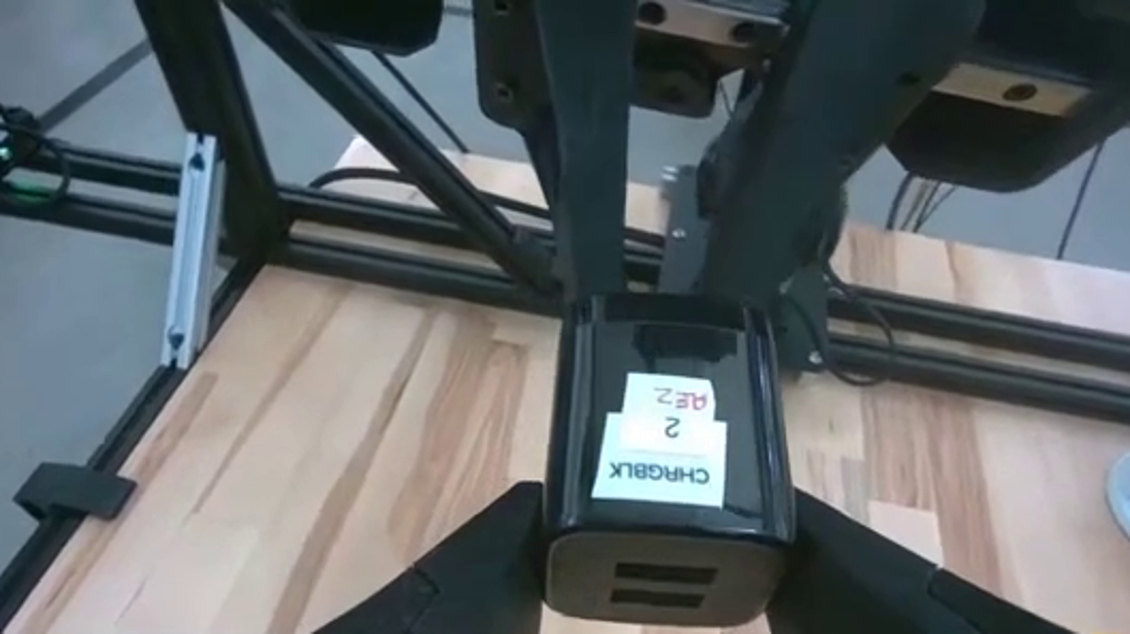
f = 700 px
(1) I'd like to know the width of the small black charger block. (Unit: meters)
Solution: 0.03 metres.
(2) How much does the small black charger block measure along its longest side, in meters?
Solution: 0.05 metres.
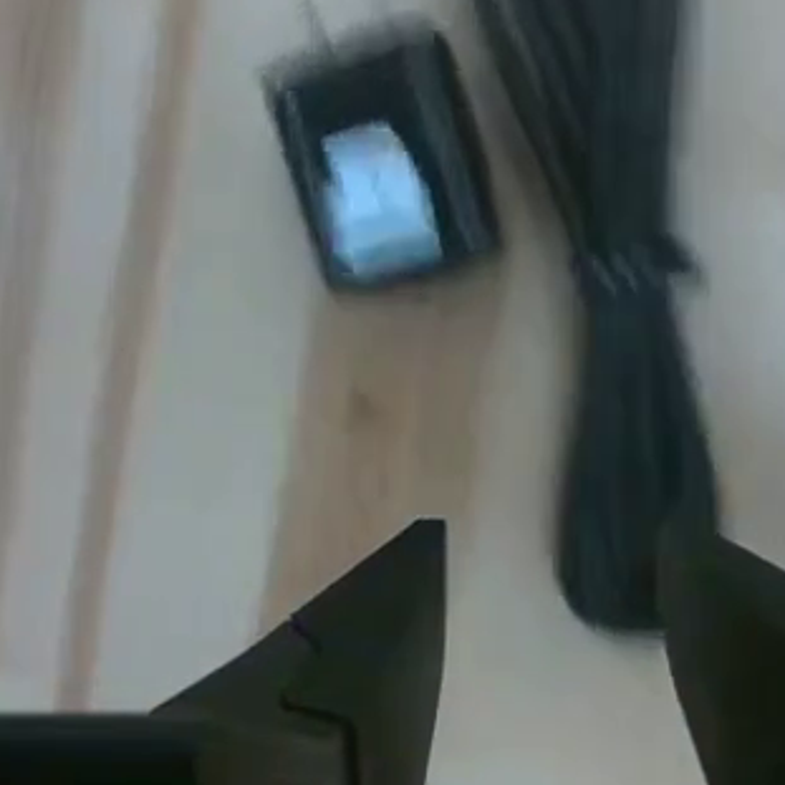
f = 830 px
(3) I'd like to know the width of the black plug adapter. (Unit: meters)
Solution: 0.03 metres.
